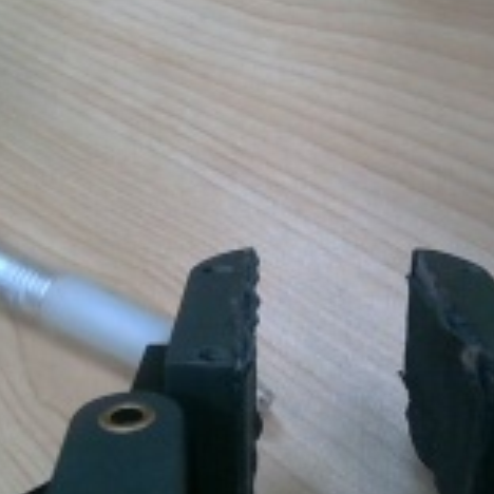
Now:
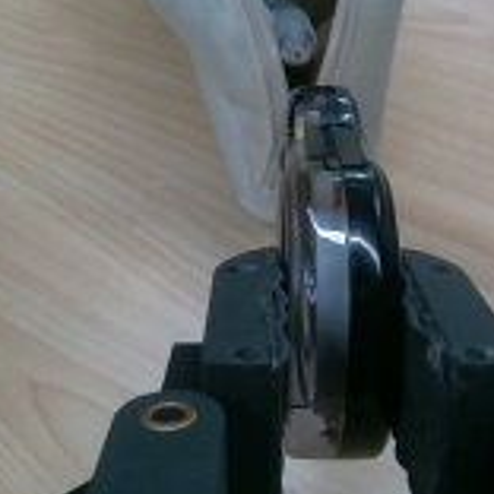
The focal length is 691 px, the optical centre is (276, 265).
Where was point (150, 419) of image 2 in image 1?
on the gripper
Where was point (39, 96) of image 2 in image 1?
[326, 86]
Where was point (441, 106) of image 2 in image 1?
out of view
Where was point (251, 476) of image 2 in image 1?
on the gripper
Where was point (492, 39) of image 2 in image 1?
out of view
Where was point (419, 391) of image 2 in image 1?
on the gripper
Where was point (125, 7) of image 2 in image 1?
out of view
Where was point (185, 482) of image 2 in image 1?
on the gripper
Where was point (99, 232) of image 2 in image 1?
out of view
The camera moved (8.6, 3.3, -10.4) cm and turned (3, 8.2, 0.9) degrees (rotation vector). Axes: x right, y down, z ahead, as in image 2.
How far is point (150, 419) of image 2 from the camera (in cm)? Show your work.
Same point in image 1: it moves with the camera, so can't triangulate
Depth: about 7.1 cm
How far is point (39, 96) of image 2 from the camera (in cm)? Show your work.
Same point in image 1: (326, 86)
Lens distortion: small
Without the rotation = (326, 86) rotated by (-3, -8.2, -0.9) degrees = (224, 124)
Parallax in x = 224 - 39 = 185 px
Pixels from centre = 224 - 276 = -52 px
Depth = (focal length * move right - pixels from centre * move ahead) / parallax = (691 * 8.6 - (-52) * (-10.4)) / 185 = (5942.6 - 540.8) / 185 = 5401.8 / 185 = 29.2 cm
